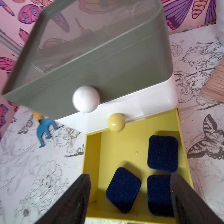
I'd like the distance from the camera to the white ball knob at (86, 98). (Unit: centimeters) Approx. 13.4 centimetres
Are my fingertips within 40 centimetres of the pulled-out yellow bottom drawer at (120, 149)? Yes
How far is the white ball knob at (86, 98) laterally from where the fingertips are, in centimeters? Left: 4.8 centimetres
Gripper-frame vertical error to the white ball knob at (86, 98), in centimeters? Up: 3.8 centimetres
